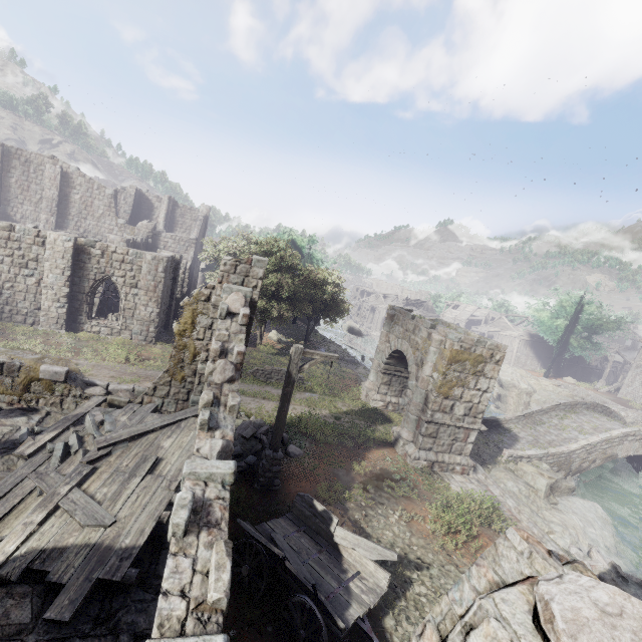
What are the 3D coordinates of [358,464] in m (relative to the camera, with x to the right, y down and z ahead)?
(1.48, 5.65, 12.59)

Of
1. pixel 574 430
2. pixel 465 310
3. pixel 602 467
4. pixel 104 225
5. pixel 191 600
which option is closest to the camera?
pixel 191 600

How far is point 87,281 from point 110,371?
279 inches

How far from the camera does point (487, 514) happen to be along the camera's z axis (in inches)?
445

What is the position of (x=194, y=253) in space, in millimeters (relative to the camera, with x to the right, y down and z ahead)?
(-15516, -8279, 39250)

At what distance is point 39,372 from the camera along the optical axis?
9.22 meters

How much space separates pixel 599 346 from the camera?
4294 centimetres

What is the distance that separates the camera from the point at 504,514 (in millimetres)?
12273

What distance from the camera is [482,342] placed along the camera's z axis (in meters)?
13.3

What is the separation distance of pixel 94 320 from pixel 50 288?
2.85 m

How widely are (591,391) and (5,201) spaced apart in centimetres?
6947

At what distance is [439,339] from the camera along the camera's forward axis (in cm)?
1370

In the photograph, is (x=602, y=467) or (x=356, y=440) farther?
(x=602, y=467)

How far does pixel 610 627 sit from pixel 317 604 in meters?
6.40

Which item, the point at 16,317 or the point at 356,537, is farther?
the point at 16,317

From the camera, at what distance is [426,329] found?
1521 centimetres

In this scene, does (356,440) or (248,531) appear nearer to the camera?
(248,531)

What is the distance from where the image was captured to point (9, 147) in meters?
32.3

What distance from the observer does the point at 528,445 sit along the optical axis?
19500 millimetres

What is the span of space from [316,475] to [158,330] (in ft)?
51.6

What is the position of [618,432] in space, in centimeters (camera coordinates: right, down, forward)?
(1742, 655, 1880)

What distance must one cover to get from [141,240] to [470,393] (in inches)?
1312

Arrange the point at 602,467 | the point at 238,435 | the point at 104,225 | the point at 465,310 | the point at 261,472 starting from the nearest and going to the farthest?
1. the point at 261,472
2. the point at 238,435
3. the point at 602,467
4. the point at 104,225
5. the point at 465,310
